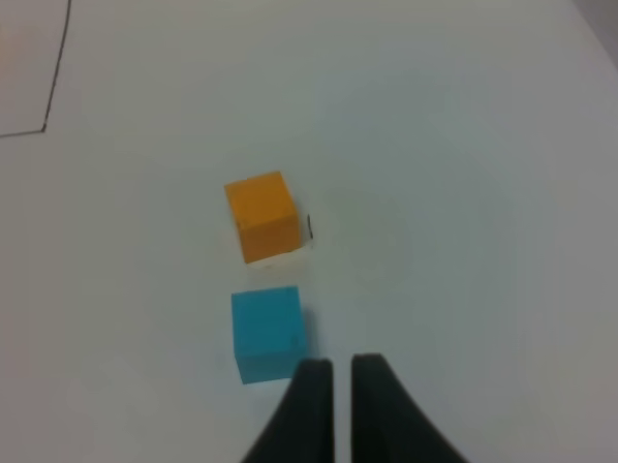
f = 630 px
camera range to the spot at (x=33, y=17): 605 mm
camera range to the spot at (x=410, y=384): 368 mm
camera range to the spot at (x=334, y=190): 463 mm
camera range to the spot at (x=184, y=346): 388 mm
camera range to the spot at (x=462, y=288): 408 mm
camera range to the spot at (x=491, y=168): 472 mm
